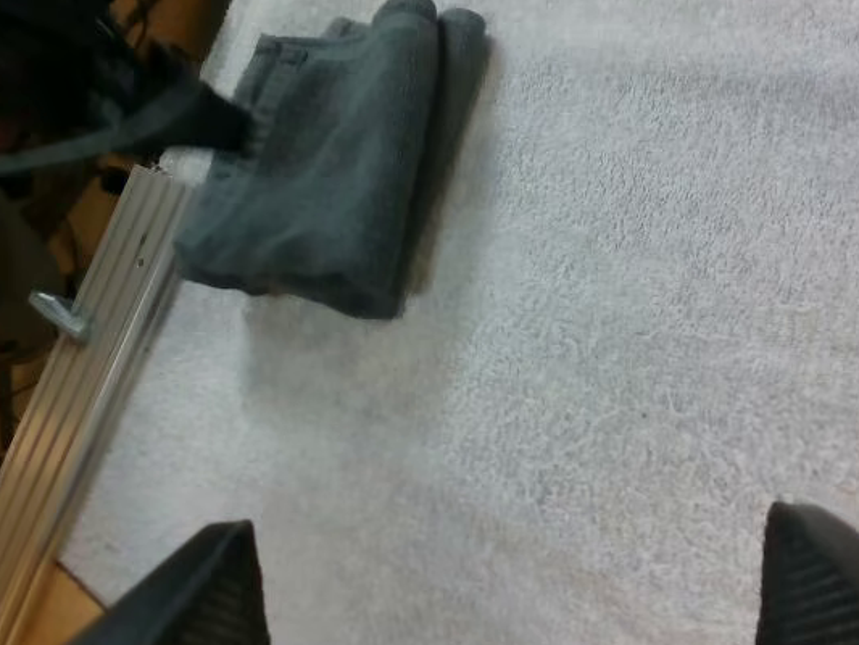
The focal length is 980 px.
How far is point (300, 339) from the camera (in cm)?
54.3
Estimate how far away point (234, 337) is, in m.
0.580
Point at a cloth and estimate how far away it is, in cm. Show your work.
Position in the image: (316, 213)
Endpoints: (284, 287), (380, 8)
Size in pixels = √((380 − 284)² + (287 − 8)²) = 295 px
True size ≈ 15.2 cm
Distance = focal length × true size / size in pixels = 980 × 15.2 / 295 = 50.5 cm
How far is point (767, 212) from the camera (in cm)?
39.2
